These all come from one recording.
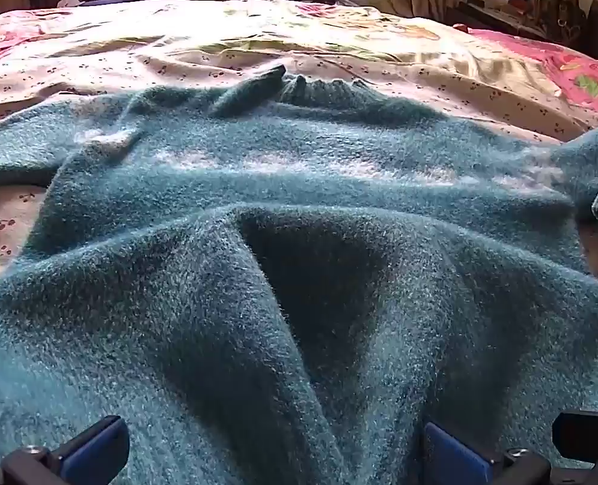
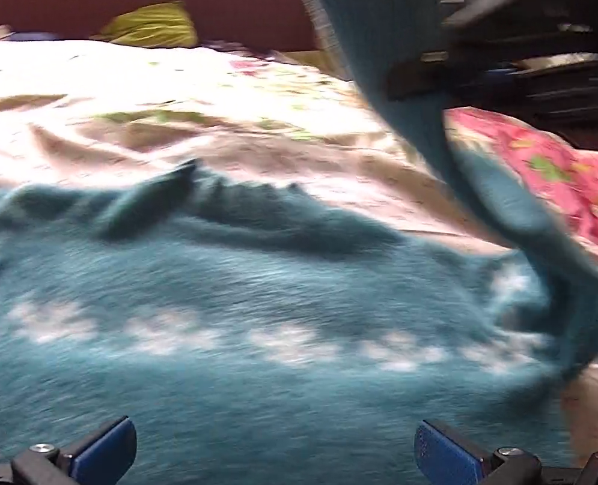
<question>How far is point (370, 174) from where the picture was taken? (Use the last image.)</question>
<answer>It's about 557 mm away.</answer>
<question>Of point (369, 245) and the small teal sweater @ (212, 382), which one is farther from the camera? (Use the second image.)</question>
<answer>Probably point (369, 245).</answer>
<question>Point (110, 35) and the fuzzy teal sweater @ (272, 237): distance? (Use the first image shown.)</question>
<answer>It comes to 761 mm.</answer>
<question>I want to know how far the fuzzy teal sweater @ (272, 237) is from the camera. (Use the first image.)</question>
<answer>217 mm, roughly.</answer>
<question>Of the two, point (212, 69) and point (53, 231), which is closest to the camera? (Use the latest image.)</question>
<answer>Point (53, 231), I think.</answer>
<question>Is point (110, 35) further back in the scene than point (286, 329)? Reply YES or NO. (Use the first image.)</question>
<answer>YES.</answer>
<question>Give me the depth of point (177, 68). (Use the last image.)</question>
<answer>Around 868 mm.</answer>
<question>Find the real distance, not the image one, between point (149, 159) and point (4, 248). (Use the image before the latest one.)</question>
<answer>roughly 142 mm</answer>
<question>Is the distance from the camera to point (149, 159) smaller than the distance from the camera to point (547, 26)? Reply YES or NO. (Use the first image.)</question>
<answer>YES.</answer>
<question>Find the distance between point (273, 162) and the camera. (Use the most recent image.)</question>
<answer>Looks like 513 mm.</answer>
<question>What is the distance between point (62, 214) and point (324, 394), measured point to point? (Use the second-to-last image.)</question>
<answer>It's about 215 mm.</answer>
